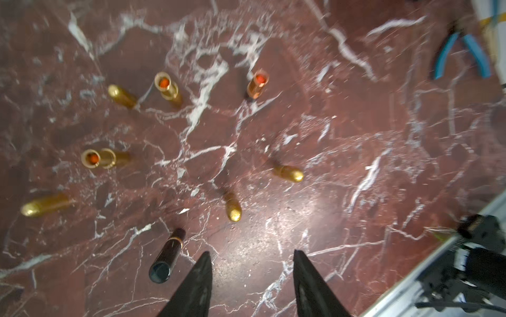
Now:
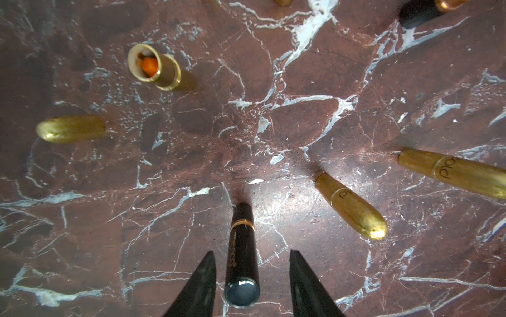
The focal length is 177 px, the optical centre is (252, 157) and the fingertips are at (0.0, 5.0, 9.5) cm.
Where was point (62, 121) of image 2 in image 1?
[37, 201]
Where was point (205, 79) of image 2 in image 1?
[137, 153]
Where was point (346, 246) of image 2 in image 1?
[261, 241]
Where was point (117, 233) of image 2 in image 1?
[80, 280]
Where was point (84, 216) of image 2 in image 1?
[52, 273]
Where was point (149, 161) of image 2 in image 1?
[103, 216]
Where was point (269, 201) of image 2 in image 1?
[196, 222]
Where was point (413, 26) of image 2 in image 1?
[254, 101]
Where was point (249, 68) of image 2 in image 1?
[164, 141]
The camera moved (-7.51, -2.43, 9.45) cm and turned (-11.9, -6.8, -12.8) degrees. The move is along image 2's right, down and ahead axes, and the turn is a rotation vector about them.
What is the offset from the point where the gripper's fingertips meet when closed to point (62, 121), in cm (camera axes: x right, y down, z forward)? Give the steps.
Same point in image 1: (37, 201)
Lens distortion: small
Corrected for the turn = (37, 201) rotated by (11.9, 6.8, 12.8) degrees = (83, 120)
Disparity in x = 83 - 62 = 21 px
Pixels from centre = 83 - 252 = -169 px
Depth = (focal length × move right - pixels from centre × move ahead) / disparity = (177 × (-7.51) - (-169) × 9.45) / 21 = (-1329.27 - (-1597.05)) / 21 = 267.78 / 21 = 12.8 cm
Right of the camera = (x - centre x) × depth / focal length = (62 - 252) × 12.8 / 177 = -13.7 cm
Down from the camera = (y - centre y) × depth / focal length = (121 - 157) × 12.8 / 177 = -2.6 cm
Offset = (right, down, depth) - fingertips = (-13.7, -2.6, 12.8) - (0.0, 5.0, 9.5) = (-13.7, -7.6, 3.3) cm
Would closing now pinch that exact spot? no
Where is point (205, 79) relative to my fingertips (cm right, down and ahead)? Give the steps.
Same point in image 1: (137, 153)
Lens distortion: small
Corrected for the turn = (137, 153) rotated by (11.9, 6.8, 12.8) degrees = (168, 94)
Disparity in x = 168 - 205 = -37 px
Pixels from centre = 168 - 252 = -84 px
Depth = (focal length × move right - pixels from centre × move ahead) / disparity = (177 × (-7.51) - (-84) × 9.45) / (-37) = (-1329.27 - (-793.8)) / (-37) = -535.47 / (-37) = 14.5 cm
Right of the camera ≈ -3.9 cm
Down from the camera ≈ -6.0 cm
Offset = (right, down, depth) - fingertips = (-3.9, -6.0, 14.5) - (0.0, 5.0, 9.5) = (-3.9, -11.0, 5.0) cm
Would closing now pinch that exact spot? no
